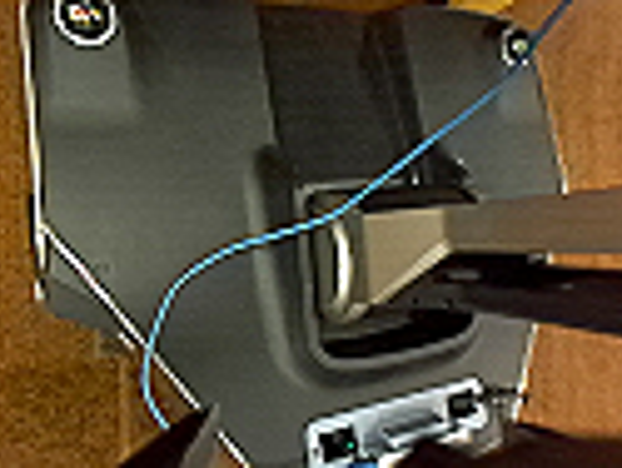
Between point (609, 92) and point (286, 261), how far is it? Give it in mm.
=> Approx. 1160 millimeters.
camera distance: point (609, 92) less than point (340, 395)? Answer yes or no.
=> No.
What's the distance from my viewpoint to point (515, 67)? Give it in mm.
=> Approx. 611 millimeters.
